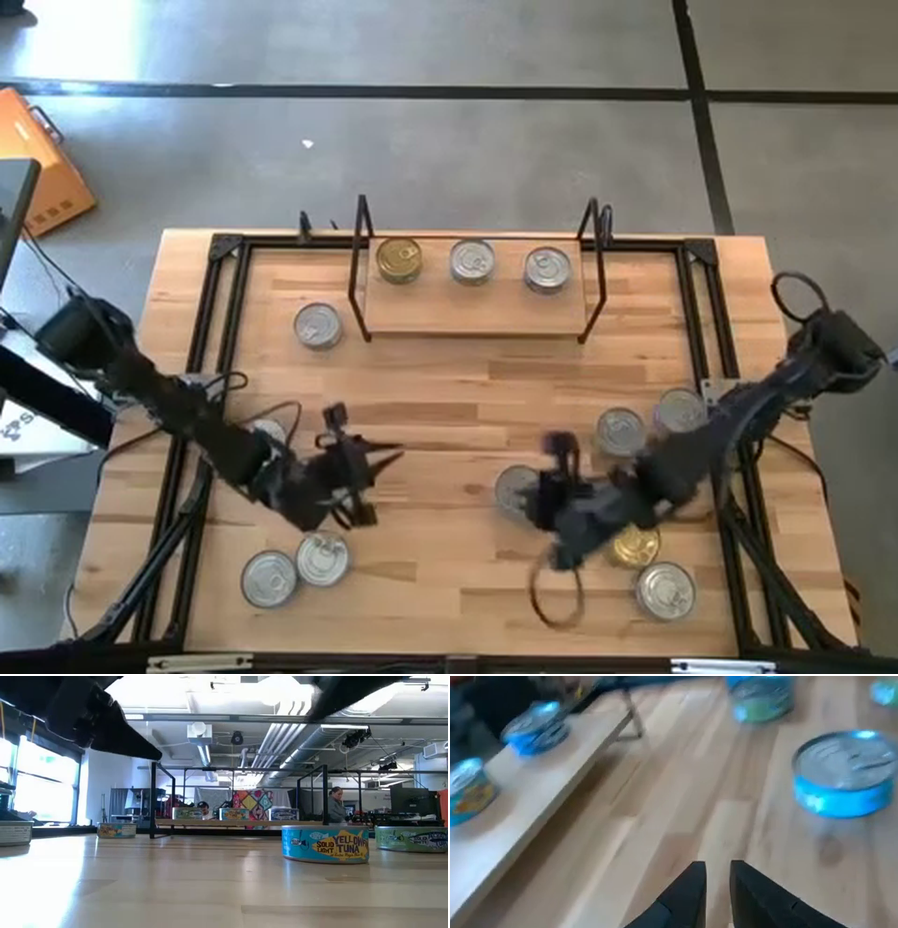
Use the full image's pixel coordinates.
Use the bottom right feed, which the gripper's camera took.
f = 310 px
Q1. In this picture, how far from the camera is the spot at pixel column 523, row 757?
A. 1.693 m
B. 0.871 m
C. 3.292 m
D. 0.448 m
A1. D

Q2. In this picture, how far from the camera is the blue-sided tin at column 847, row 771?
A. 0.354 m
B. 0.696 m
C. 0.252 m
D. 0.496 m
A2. C

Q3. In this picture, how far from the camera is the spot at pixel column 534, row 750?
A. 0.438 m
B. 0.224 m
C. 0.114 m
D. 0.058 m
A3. A

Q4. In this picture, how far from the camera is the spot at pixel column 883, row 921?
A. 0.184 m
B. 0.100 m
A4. A

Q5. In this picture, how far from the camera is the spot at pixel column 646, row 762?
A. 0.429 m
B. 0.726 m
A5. A

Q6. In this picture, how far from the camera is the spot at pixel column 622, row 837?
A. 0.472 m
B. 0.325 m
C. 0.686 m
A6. B

